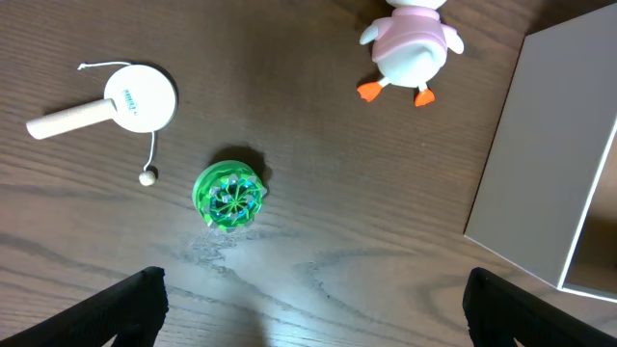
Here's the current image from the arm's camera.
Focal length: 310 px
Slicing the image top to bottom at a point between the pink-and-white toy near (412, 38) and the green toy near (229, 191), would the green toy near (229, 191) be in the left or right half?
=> Left.
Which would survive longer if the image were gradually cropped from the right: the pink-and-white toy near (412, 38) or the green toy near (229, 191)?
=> The green toy.
